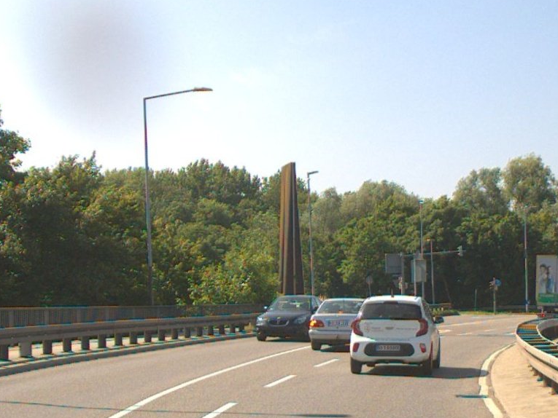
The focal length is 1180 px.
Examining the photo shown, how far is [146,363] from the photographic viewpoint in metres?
26.7

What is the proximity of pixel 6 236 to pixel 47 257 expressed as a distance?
2.18 meters

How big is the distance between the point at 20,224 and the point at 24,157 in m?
6.90

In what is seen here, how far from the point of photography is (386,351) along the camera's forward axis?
22.2 meters

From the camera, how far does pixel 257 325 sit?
46.2m

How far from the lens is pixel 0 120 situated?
155ft

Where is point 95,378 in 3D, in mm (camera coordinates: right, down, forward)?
(-3370, 2968, 21569)

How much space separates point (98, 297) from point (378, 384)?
2360cm

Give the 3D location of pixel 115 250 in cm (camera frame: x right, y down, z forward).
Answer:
(-609, 149, 4415)

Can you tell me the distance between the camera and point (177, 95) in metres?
44.0

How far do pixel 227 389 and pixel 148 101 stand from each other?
26584mm

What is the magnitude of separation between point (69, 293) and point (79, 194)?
227 inches

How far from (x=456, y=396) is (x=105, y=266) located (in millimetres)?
27317

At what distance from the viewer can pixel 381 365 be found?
2254 cm

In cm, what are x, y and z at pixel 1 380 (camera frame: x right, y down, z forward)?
(-494, 291, 2091)

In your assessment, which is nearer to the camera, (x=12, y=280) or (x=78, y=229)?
(x=12, y=280)

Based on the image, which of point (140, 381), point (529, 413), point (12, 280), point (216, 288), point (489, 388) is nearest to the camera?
point (529, 413)

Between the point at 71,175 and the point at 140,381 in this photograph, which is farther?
the point at 71,175

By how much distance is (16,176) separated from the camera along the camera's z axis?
46.7 metres

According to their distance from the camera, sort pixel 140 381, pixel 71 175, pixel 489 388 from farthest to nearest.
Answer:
pixel 71 175
pixel 140 381
pixel 489 388

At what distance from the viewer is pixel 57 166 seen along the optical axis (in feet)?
153

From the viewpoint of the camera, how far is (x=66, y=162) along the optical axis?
47088 millimetres

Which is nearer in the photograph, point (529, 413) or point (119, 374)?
point (529, 413)
